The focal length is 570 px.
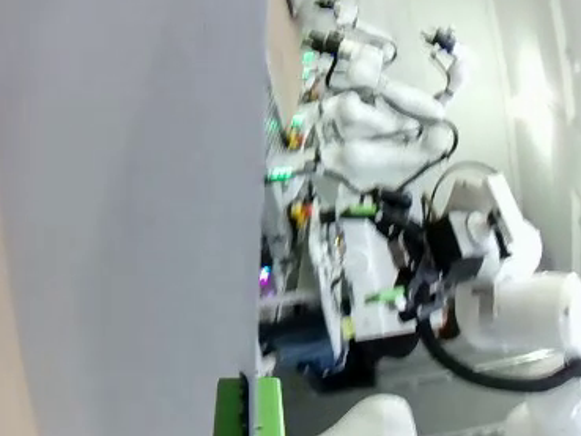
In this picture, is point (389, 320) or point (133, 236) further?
point (389, 320)

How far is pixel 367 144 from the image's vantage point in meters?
2.17

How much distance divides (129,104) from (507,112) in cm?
487.0

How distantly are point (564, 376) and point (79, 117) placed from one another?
0.68m

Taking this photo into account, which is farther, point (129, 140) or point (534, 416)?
point (534, 416)

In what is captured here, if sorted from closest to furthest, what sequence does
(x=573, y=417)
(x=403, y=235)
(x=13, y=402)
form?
(x=13, y=402) → (x=403, y=235) → (x=573, y=417)

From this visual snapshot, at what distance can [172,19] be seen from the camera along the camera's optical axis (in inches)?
5.39

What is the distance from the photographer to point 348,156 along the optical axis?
2.19 m

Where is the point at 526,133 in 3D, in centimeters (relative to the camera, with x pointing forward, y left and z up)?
(430.9, -191.6, 69.5)

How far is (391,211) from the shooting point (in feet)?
1.93

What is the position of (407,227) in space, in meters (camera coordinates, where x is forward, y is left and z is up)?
(0.586, -0.122, -0.009)

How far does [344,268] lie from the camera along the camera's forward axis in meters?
2.52

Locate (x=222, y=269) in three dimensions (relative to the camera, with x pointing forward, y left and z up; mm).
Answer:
(148, 18, -14)

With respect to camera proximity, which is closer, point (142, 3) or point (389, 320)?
point (142, 3)

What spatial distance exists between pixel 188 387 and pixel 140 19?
0.352ft

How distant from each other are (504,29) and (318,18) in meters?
1.47

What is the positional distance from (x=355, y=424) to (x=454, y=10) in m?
4.09

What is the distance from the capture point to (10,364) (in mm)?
352

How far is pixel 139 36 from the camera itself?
0.464 feet

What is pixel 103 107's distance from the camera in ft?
0.49

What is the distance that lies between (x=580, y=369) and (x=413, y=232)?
0.31 metres

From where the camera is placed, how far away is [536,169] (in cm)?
430.5

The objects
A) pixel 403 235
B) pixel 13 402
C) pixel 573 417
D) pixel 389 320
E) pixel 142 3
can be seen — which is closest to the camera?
pixel 142 3
